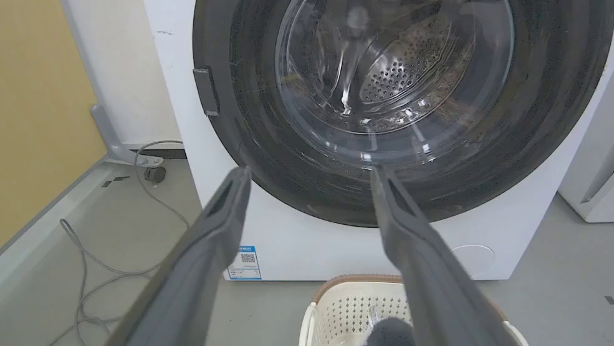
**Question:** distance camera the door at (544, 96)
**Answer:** Estimated at 35.8 cm.

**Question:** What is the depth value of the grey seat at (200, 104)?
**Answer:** I can't answer that: there isn't a grey seat in the photo.

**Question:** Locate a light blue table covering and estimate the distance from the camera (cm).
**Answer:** I'd need a view that shows the light blue table covering, and this one doesn't.

